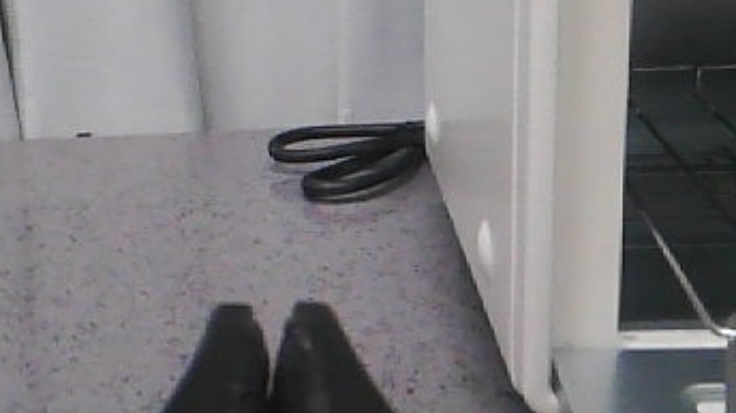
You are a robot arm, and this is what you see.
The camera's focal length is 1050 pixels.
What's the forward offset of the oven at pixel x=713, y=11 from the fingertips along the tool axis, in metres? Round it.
0.31 m
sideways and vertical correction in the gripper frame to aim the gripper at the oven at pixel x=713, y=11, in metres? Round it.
right: 0.18 m, down: 0.05 m
